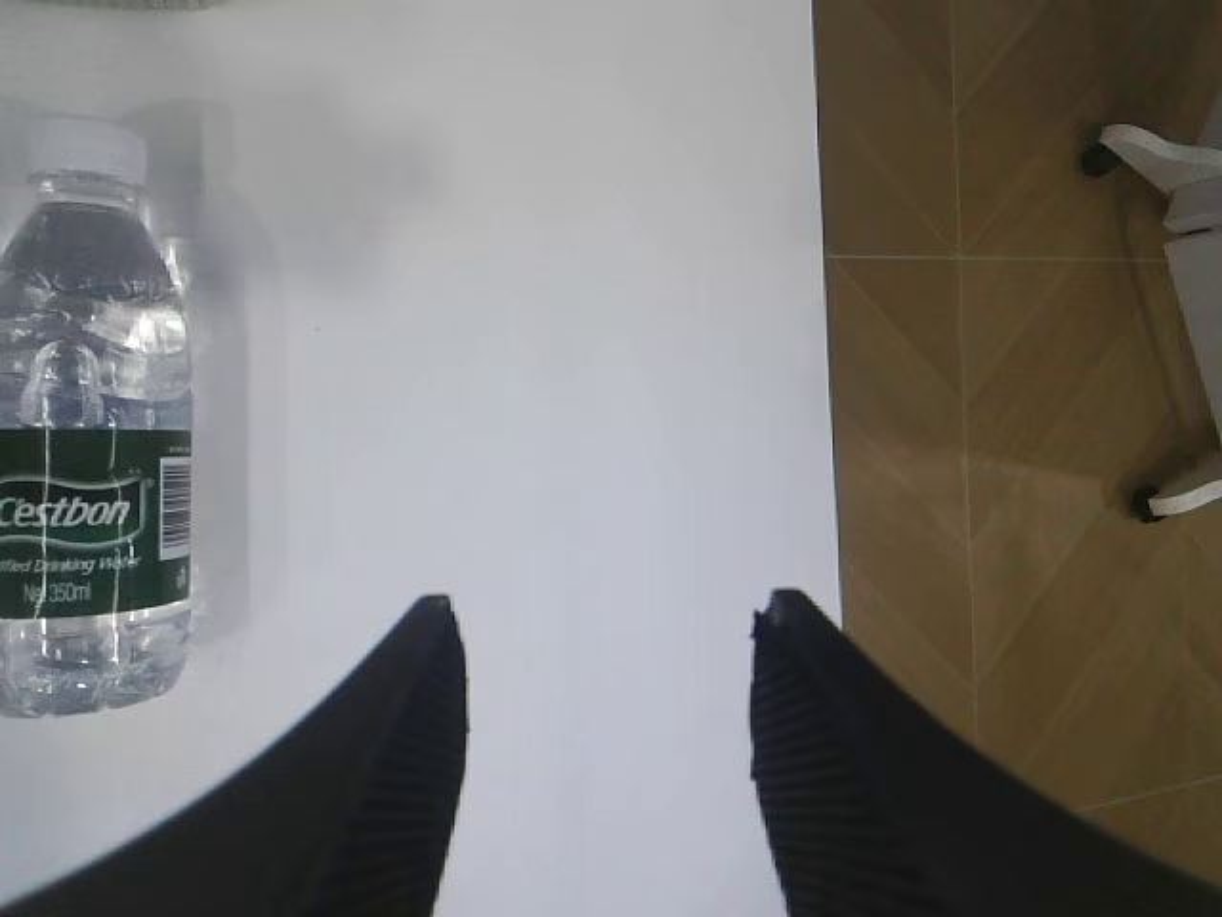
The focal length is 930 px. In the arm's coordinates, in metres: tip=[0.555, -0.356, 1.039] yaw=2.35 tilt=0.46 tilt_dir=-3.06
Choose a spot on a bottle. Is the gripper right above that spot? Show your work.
Bottle: at (96, 354)
Where the gripper would land: (393, 441)
Error right in the image: about -0.090 m
Error up in the image: about 0.033 m
Image right, in the arm's axes = (cos(yaw), sin(yaw)) = (cos(2.35), sin(2.35)) = (-0.703, 0.711)
Image up, in the arm's axes = (-sin(yaw), cos(yaw)) = (-0.711, -0.703)
Move = error right * image right + error up * image up = -0.090 * (-0.703, 0.711) + 0.033 * (-0.711, -0.703) = (0.040, -0.087) m
New position = tip + move = (0.555, -0.356) + (0.040, -0.087) = (0.595, -0.443) m
Length of the move = sqrt(0.040^2 + (-0.087)^2) = 0.096 m
Lined up (within 0.02 m)? 0.096 >= 0.02, so no
